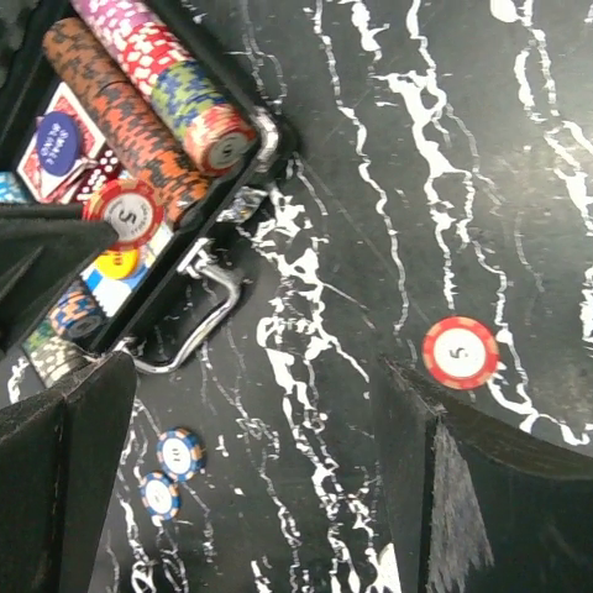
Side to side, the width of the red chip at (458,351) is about 3.9 cm.
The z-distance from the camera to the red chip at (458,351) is 28.9 cm.
